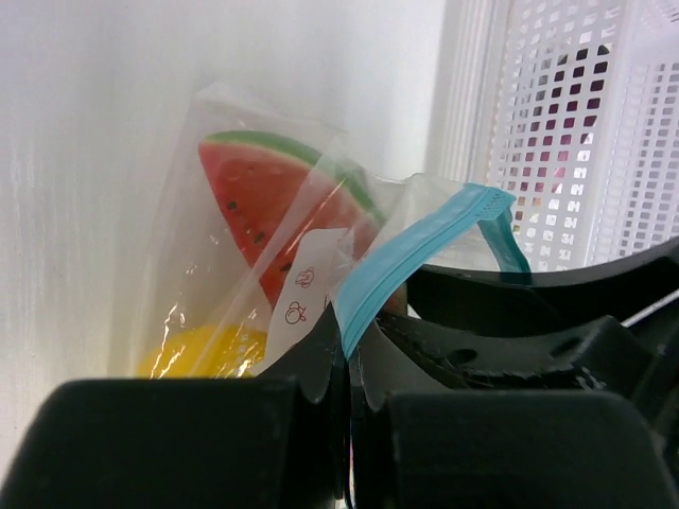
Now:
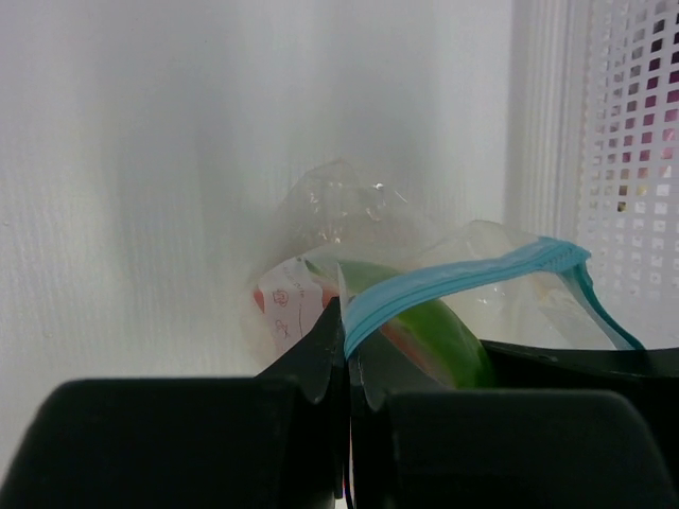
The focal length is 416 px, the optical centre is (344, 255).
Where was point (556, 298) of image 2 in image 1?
hidden
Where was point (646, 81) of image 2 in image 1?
[548, 106]
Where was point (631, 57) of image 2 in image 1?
[538, 82]
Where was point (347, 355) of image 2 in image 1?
on the gripper
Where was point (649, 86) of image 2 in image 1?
[551, 111]
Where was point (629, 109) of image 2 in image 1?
[533, 128]
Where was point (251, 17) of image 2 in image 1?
out of view
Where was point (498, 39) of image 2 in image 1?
[429, 43]
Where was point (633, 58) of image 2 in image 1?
[540, 84]
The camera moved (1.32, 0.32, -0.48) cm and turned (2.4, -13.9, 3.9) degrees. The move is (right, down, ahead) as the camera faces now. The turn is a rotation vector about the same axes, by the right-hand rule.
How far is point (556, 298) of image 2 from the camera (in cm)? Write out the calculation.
In image 1: hidden, so can't triangulate
Depth by eye ≈ 30.9 cm
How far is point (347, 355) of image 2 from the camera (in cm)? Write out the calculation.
In image 1: it moves with the camera, so can't triangulate
Depth by eye ≈ 9.6 cm
